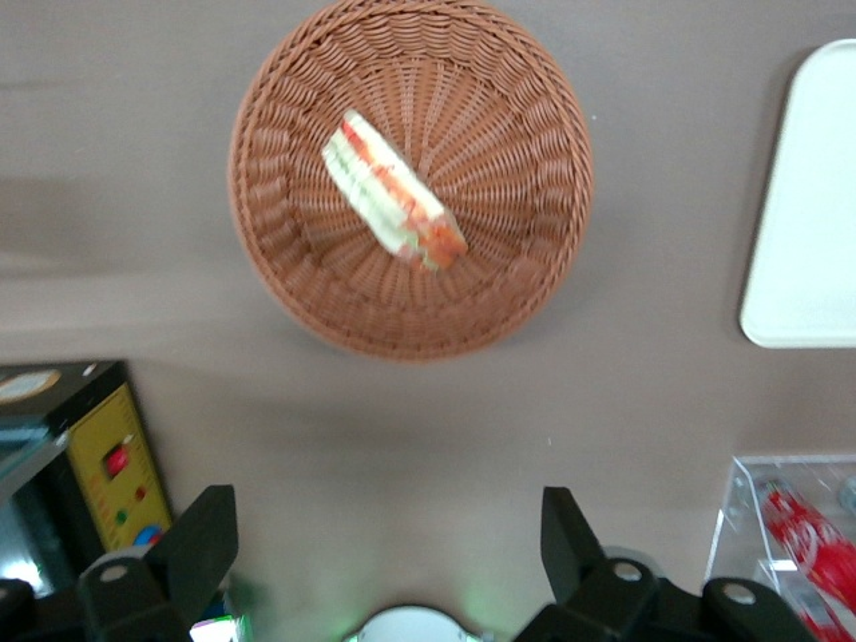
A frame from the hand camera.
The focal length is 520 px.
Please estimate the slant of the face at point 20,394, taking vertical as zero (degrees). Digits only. 1
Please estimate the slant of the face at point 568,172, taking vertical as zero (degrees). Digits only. 30
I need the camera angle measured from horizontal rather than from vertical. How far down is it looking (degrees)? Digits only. 69
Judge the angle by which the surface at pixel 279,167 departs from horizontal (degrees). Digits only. 56
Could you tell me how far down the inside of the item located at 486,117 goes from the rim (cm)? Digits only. 4.3
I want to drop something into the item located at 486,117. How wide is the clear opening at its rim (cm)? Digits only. 27.4
